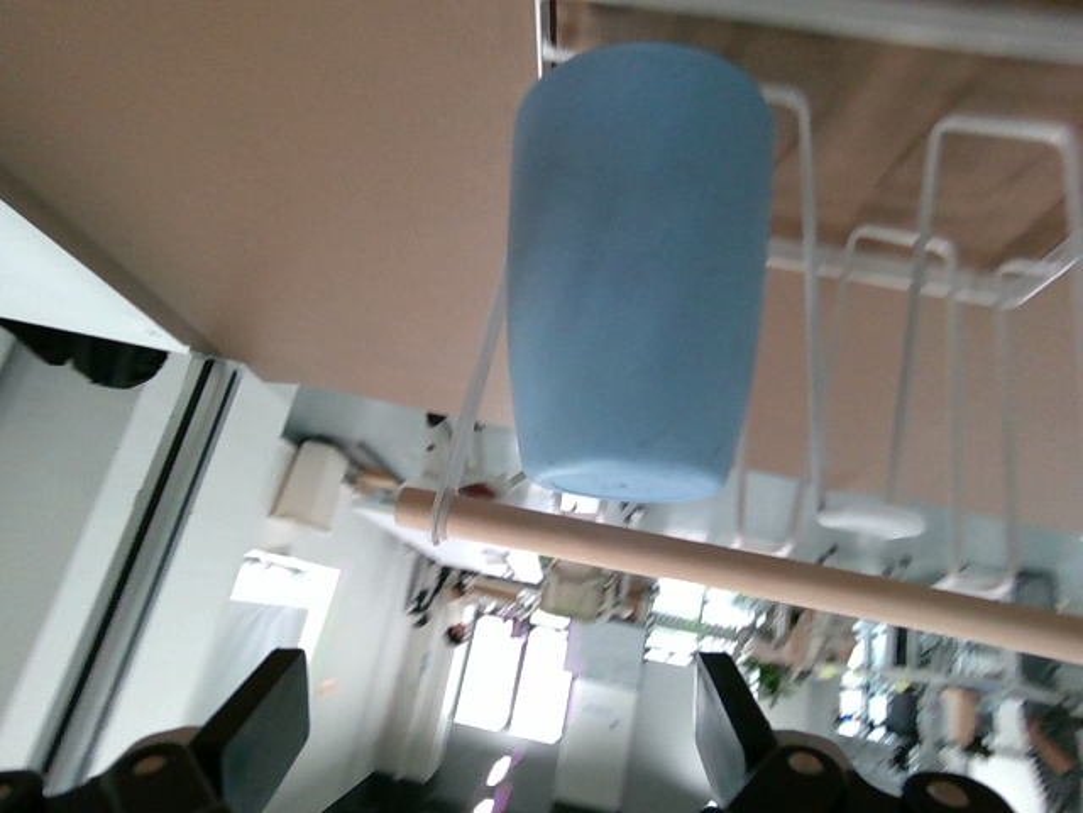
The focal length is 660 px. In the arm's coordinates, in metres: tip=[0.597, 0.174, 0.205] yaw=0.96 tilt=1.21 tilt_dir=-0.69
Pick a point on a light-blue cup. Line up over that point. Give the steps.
Light-blue cup: pixel (635, 273)
Spot straight below the gripper: (546, 467)
Gap right in the image ≈ 0.013 m
Gap up in the image ≈ 0.025 m
Image right, in the arm's axes = (cos(yaw), sin(yaw)) = (cos(0.96), sin(0.96)) = (0.574, 0.819)
Image up, in the arm's axes = (-sin(yaw), cos(yaw)) = (-0.819, 0.574)
Move = gap right * image right + gap up * image up = 0.013 * (0.574, 0.819) + 0.025 * (-0.819, 0.574) = (-0.013, 0.025) m
New position = tip + move = (0.597, 0.174) + (-0.013, 0.025) = (0.584, 0.199) m
Distance to move = sqrt((-0.013)^2 + 0.025^2) = 0.028 m
Lined up to begin with (within 0.02 m)? 0.028 >= 0.02, so no
